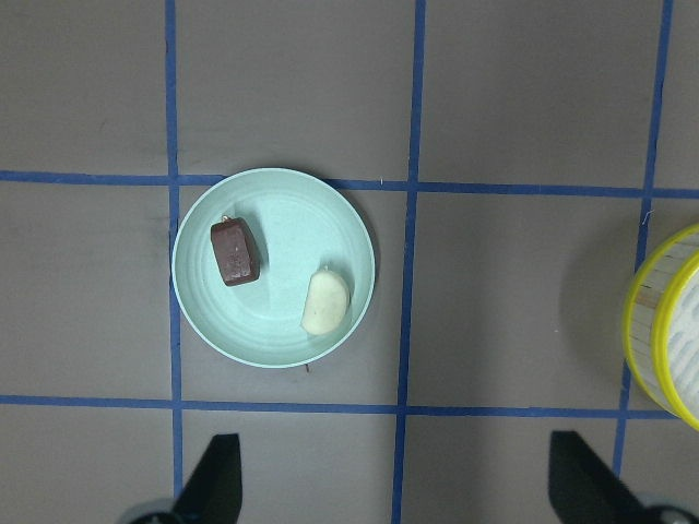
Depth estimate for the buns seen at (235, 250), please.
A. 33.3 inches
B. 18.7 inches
B

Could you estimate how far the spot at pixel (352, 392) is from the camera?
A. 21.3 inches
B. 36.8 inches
A

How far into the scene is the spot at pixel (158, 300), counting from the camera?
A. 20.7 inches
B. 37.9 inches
A

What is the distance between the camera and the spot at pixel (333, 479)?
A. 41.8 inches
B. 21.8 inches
B

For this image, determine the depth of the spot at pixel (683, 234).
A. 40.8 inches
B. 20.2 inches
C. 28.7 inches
B

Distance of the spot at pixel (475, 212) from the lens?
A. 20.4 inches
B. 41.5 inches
A

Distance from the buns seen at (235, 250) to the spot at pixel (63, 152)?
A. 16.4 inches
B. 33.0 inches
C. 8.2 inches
C

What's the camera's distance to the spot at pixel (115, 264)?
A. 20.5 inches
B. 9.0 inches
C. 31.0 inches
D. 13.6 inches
A

